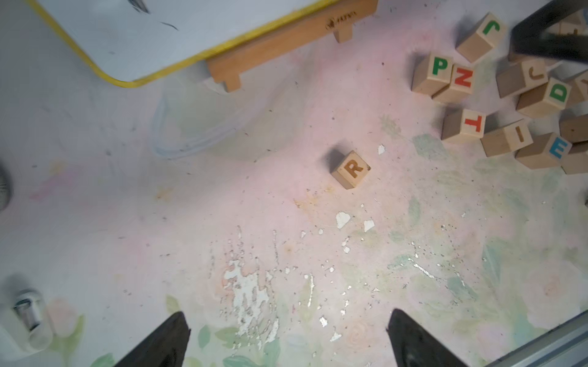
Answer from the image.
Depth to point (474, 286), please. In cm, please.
Maybe 27.2 cm.
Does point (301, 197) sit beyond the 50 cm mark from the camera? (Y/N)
N.
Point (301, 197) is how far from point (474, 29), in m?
I'd say 0.284 m.
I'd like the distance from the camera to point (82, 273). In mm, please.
It's 256 mm away.
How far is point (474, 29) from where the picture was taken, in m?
It's 0.250 m away.
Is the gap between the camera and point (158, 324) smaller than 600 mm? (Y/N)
Y.
